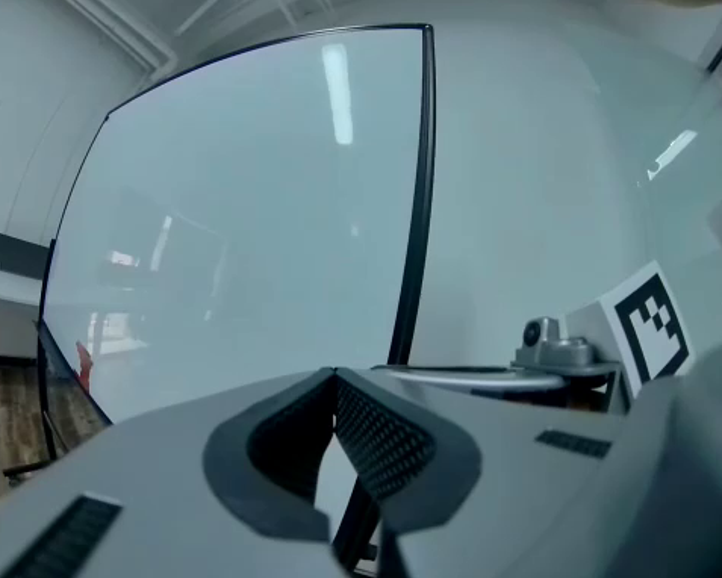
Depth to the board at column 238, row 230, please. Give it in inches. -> 20.6
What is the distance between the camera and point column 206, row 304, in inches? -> 20.3
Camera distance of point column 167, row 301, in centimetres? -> 50.2
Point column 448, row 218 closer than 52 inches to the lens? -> yes
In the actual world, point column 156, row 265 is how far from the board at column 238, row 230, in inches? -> 11.0
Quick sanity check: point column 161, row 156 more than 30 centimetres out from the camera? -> yes
